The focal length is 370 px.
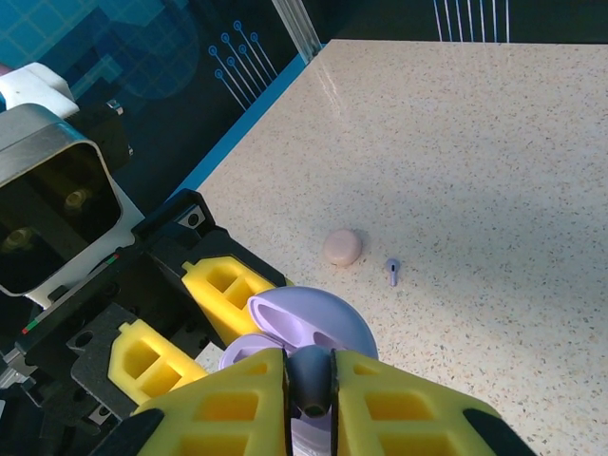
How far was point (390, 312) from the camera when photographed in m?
0.405

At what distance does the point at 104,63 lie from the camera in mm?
605

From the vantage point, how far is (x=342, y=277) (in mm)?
457

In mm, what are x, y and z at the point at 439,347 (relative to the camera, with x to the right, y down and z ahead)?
(131, 113, 363)

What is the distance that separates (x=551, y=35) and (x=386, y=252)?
387mm

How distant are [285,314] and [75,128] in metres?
0.086

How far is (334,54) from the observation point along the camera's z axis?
75.8 centimetres

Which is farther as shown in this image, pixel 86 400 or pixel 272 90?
pixel 272 90

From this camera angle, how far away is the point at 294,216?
21.75 inches

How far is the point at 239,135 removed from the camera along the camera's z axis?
2.499 ft

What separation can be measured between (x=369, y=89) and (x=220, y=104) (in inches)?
12.30

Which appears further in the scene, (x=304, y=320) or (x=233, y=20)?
(x=233, y=20)

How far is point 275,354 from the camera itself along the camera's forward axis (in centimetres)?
8.5

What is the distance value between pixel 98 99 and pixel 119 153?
0.596 meters

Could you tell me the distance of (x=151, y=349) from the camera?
0.123 m

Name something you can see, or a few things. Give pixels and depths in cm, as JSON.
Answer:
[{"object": "tabletop", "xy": [475, 142], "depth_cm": 47.9}, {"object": "pink case", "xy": [342, 247], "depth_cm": 45.8}]

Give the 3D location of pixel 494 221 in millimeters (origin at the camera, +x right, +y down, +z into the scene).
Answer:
(209, -11, 409)

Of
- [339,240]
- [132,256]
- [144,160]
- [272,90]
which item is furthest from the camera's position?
[272,90]
